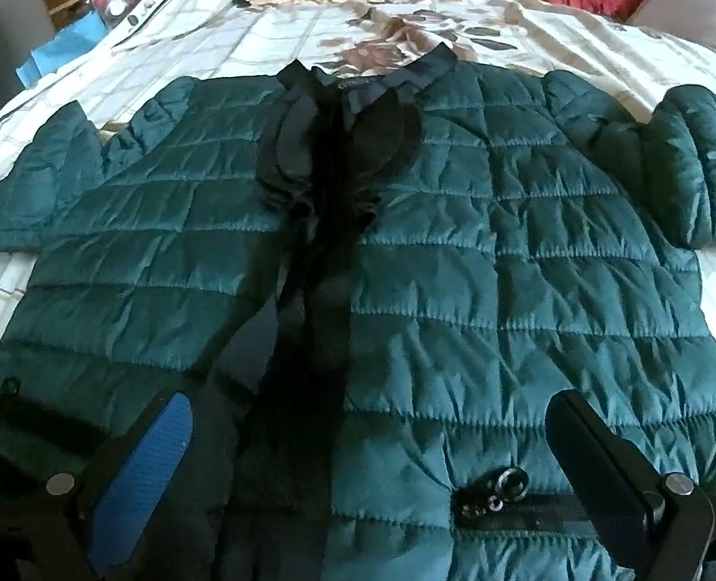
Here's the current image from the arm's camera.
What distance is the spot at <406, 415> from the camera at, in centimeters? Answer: I'd say 16.2 centimeters.
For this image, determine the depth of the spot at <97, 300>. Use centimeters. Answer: 21.9 centimeters.
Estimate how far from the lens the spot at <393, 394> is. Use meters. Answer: About 0.167 meters from the camera.
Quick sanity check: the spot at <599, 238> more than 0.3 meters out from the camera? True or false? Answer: false
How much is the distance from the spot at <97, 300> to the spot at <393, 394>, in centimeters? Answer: They're about 18.2 centimeters apart.
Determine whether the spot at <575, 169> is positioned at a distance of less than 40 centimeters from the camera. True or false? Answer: true
